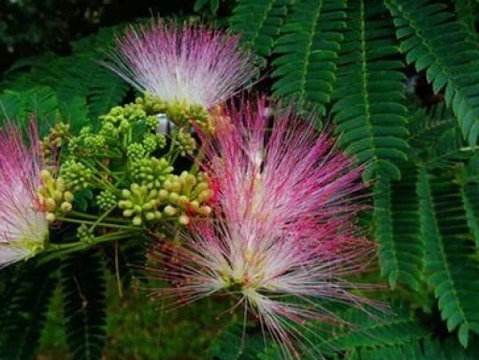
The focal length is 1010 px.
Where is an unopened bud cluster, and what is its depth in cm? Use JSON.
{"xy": [127, 168], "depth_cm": 38.2}
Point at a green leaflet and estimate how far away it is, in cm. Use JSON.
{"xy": [371, 87], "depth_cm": 41.2}
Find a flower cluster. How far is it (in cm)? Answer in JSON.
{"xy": [170, 186], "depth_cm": 36.2}
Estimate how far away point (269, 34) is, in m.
0.436
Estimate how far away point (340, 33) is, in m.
0.428
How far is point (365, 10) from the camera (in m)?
0.433
